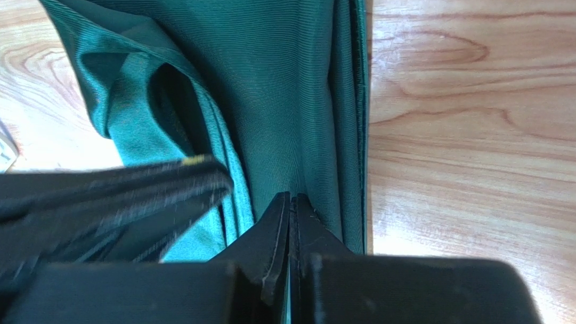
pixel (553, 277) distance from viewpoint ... 11cm
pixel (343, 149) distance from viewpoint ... 12cm
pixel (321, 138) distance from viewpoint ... 12cm
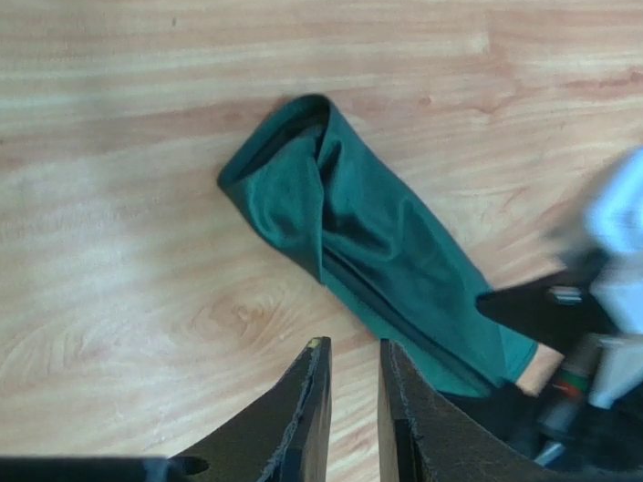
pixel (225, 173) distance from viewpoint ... 30cm
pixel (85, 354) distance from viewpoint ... 27cm
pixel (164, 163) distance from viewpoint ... 29cm
